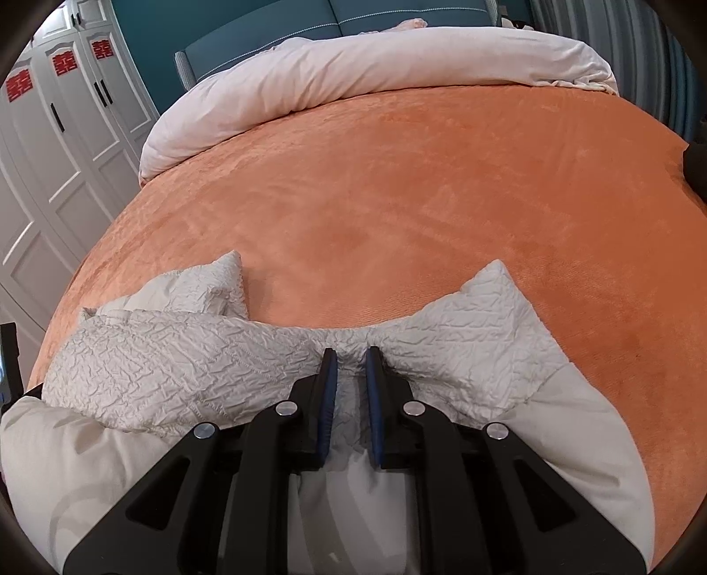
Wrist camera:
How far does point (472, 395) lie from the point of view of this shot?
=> 4.1 inches
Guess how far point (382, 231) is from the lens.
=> 7.6 inches
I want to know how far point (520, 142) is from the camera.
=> 9.5 inches
